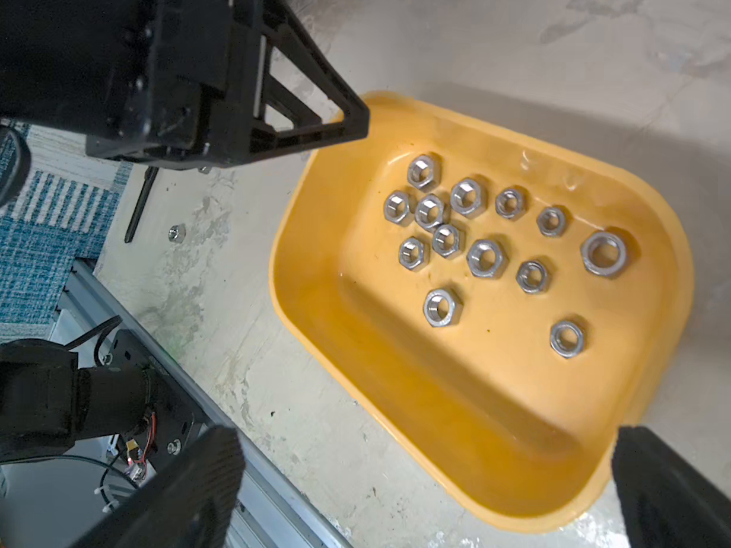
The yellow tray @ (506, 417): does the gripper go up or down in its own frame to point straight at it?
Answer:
down
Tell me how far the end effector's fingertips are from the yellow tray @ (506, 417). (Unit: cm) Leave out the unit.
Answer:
17.1
